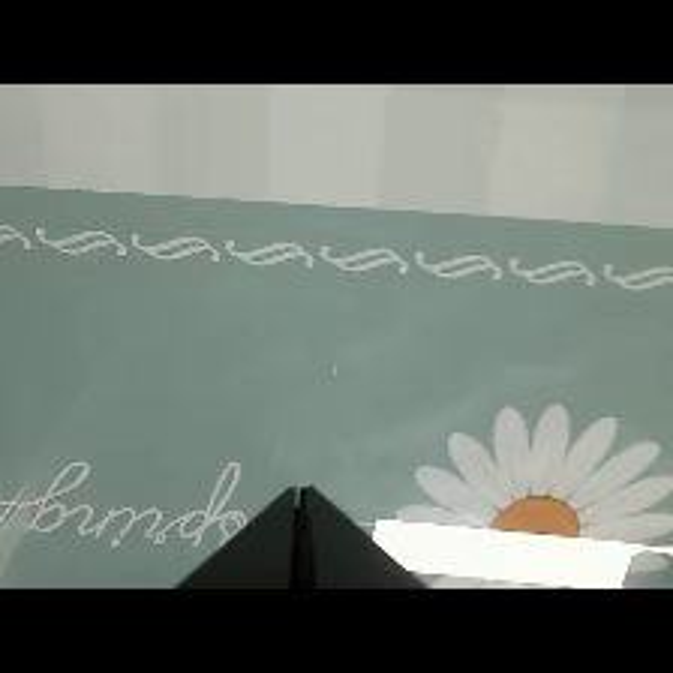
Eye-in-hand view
[request] How far away does the surface at (85,217) sit from the point where this was shot?
Options: 36.3 inches | 19.5 inches | 10.5 inches
[reply] 10.5 inches
[request] What distance is the surface at (413,160) from the camera at?
Options: 6.7 inches | 10.1 inches
[reply] 10.1 inches
[request] What's the depth of the surface at (310,214) in this frame?
Options: 5.5 inches | 10.4 inches
[reply] 10.4 inches
[request] Please give distance of the surface at (437,446) from the surface at (374,277).
Options: 13.2 inches | 3.2 inches | 6.5 inches | 27.0 inches
[reply] 3.2 inches
[request] From the viewpoint of this shot, is the surface at (497,449) under 7 inches away?
Options: Yes | No
[reply] No
[request] distance camera the surface at (437,446)
Options: 16.7 inches | 11.8 inches
[reply] 11.8 inches
[request] Based on this photo, what's the distance between the surface at (310,214) and the surface at (85,217)?
Options: 1.6 inches | 7.4 inches | 3.4 inches | 0.7 inches
[reply] 3.4 inches
[request] Less than 7 inches from the camera: is that where the surface at (374,277) is?
Options: No | Yes
[reply] No
